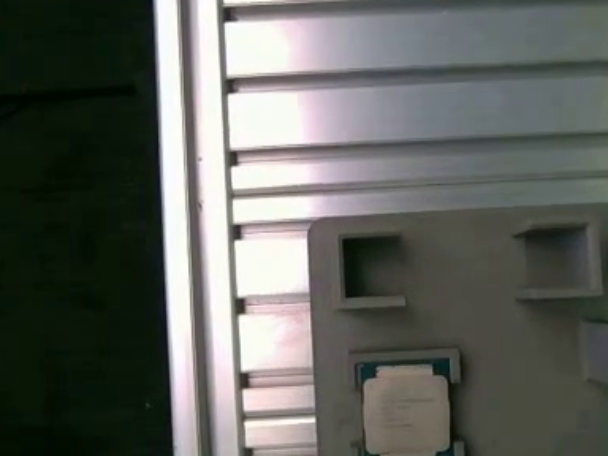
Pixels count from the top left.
**Is the spot at (512, 86) more distant from the camera than 40 cm?
A. Yes
B. No**
B

**Estimate how far from the lens the spot at (401, 224) is.
A. 7.6 cm
B. 20.3 cm
C. 12.4 cm
D. 33.3 cm**
D

**Tell me how far it is between the spot at (388, 319) and the spot at (352, 34).
A. 15.7 cm
B. 7.1 cm**
A

